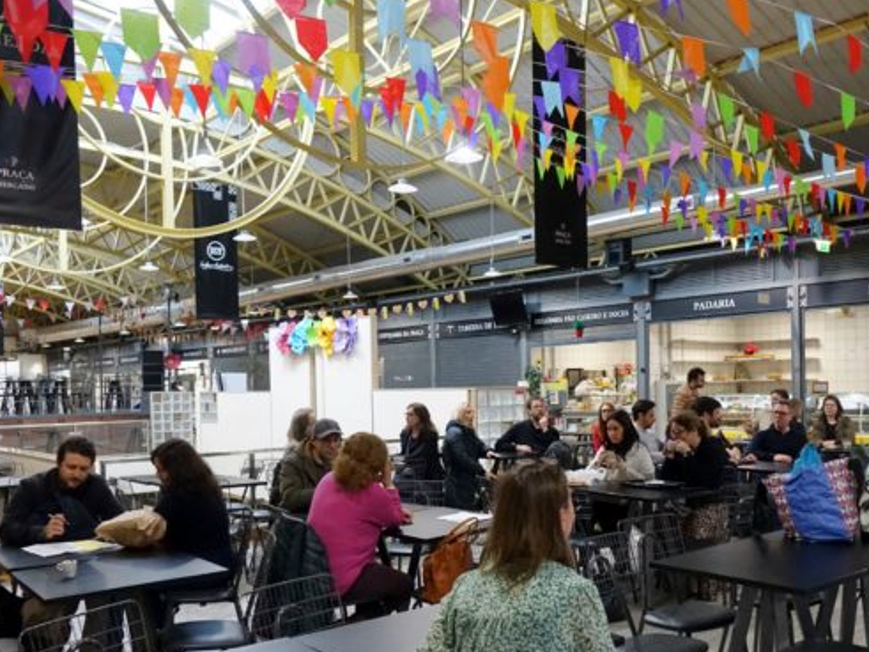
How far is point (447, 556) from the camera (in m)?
3.710
